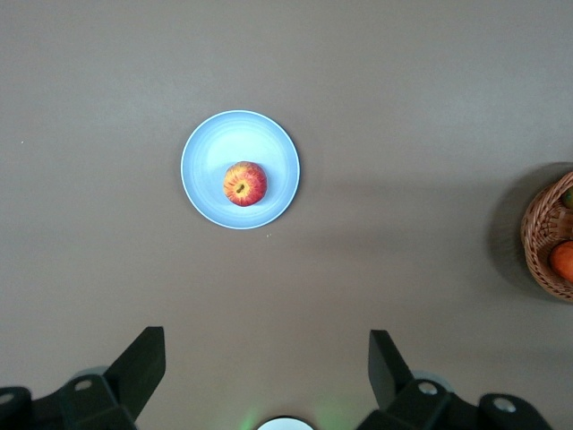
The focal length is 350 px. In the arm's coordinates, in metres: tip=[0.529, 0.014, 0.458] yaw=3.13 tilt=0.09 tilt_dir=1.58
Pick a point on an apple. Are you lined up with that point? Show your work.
Apple: pixel (243, 183)
Going straight down, the gripper lands at: (282, 210)
Offset right in the picture ~ -0.060 m
Offset up in the picture ~ 0.050 m
Picture right, in the arm's axes = (cos(yaw), sin(yaw)) = (cos(3.13), sin(3.13)) = (-1.000, 0.012)
Picture up, in the arm's axes = (-sin(yaw), cos(yaw)) = (-0.012, -1.000)
Move = offset right * picture right + offset up * picture up = -0.060 * (-1.000, 0.012) + 0.050 * (-0.012, -1.000) = (0.059, -0.051) m
New position = tip + move = (0.529, 0.014) + (0.059, -0.051) = (0.588, -0.037) m
Distance to move = sqrt(0.059**2 + (-0.051)**2) = 0.078 m
Lined up (within 0.02 m)? 0.078 >= 0.02, so no
